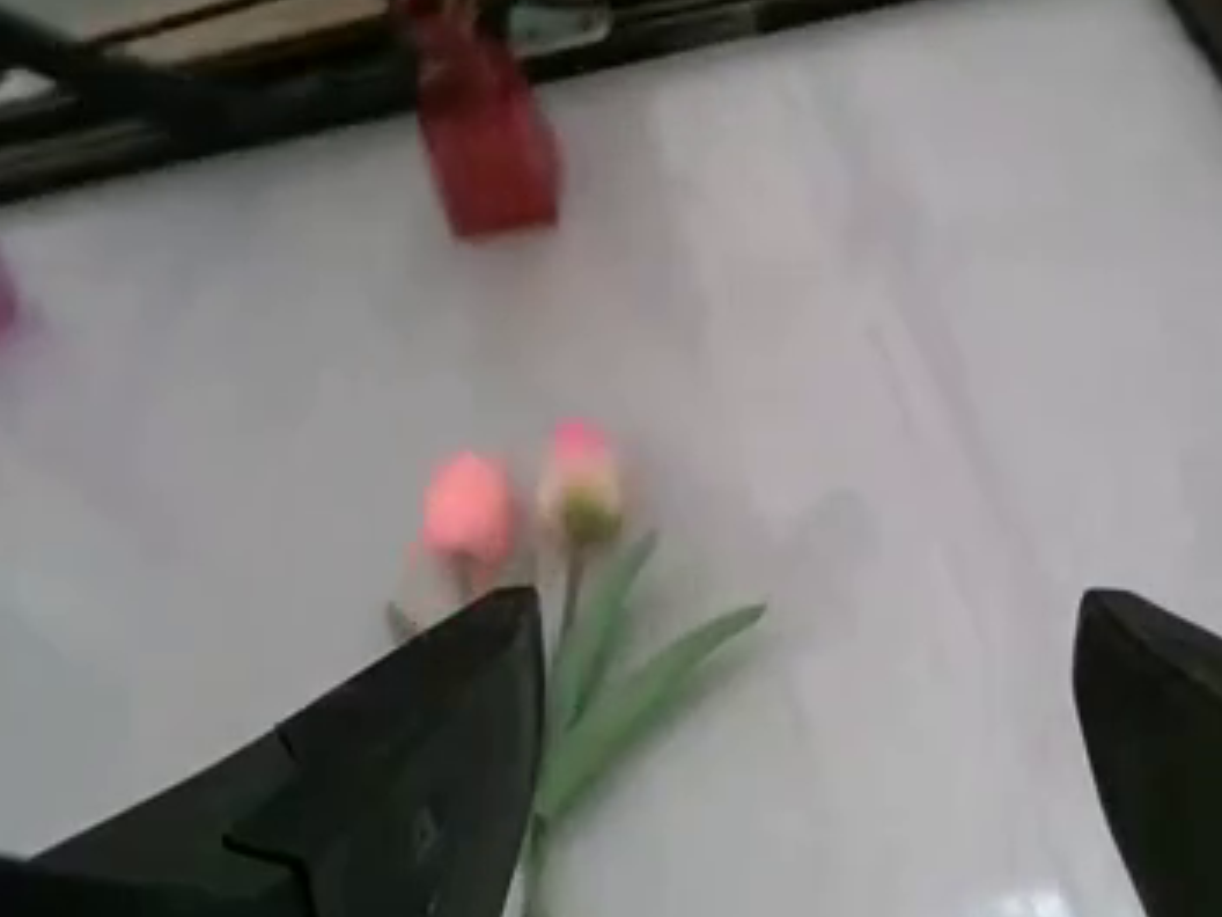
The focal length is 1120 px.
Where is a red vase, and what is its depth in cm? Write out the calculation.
Pixel: (491, 137)
Endpoints: (422, 119), (530, 92)
Apparent size = sqrt((530 - 422)**2 + (119 - 92)**2) = 111 px
Physical size ~ 5.0 cm
Depth = focal length * physical size / apparent size = 1120 * 5.0 / 111 = 50.5 cm
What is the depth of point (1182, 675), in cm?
8.5
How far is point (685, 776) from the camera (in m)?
0.375
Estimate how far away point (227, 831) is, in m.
0.061
